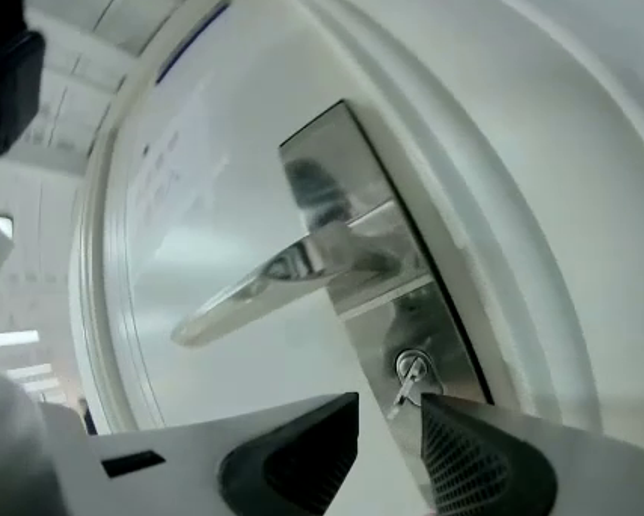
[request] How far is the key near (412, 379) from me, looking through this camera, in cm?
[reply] 11.5 cm
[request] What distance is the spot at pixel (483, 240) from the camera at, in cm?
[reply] 8.5 cm
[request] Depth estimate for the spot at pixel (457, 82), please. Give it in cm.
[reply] 8.9 cm
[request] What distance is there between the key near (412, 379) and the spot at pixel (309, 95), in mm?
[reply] 237 mm
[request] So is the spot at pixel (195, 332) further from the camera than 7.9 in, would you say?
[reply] no
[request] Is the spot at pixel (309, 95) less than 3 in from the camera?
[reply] no
